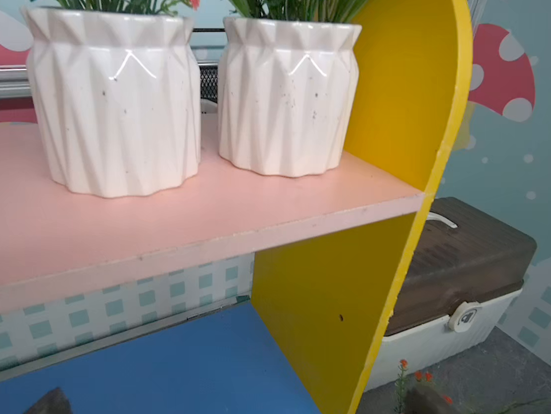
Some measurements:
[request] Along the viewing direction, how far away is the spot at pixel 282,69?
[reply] Approx. 18.6cm.
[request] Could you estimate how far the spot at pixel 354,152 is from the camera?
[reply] Approx. 26.3cm.
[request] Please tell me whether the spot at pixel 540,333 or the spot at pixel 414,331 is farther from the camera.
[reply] The spot at pixel 540,333.
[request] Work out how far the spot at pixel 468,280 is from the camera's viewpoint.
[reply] Approx. 52.8cm.
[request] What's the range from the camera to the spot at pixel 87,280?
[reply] Approx. 12.5cm.
